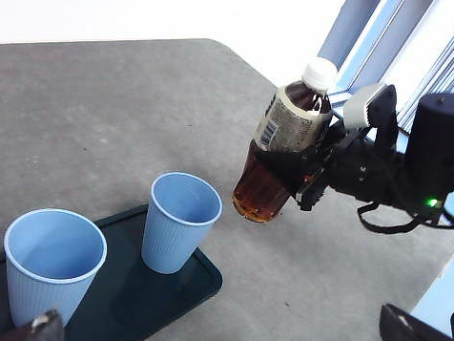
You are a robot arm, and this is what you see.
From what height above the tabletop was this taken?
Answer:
42.2 centimeters
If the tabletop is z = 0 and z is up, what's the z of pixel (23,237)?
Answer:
9.4 centimeters
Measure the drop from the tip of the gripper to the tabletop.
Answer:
32.4 centimeters
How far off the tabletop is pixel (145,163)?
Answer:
0.0 centimeters
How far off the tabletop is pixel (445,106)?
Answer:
32.1 centimeters
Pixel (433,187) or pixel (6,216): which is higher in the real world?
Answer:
pixel (433,187)
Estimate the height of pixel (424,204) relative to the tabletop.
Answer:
23.9 centimeters
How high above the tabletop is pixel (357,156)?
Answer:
23.7 centimeters
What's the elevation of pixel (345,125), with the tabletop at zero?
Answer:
25.0 centimeters
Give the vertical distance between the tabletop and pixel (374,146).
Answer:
25.1 centimeters
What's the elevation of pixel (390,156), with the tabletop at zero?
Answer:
25.2 centimeters
